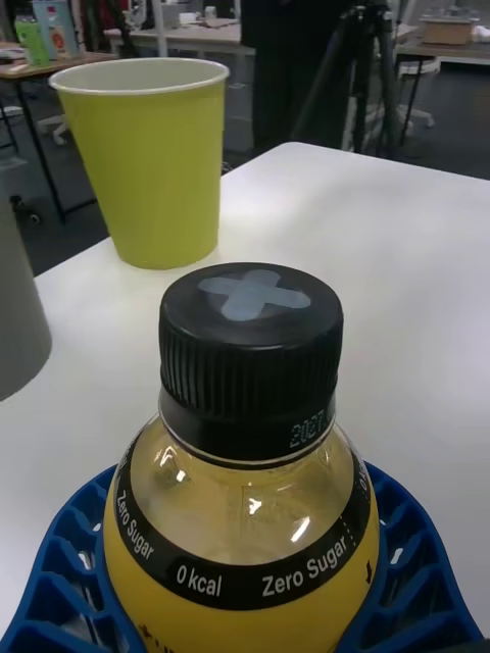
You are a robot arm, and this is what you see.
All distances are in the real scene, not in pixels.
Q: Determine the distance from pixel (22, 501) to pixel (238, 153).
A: 304.1 centimetres
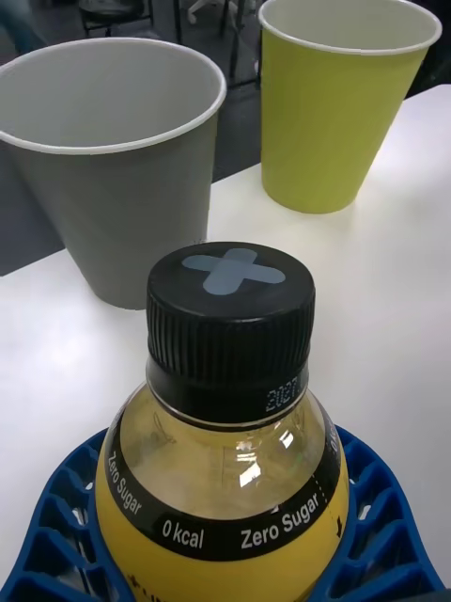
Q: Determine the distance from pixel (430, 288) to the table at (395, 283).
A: 4.6 centimetres
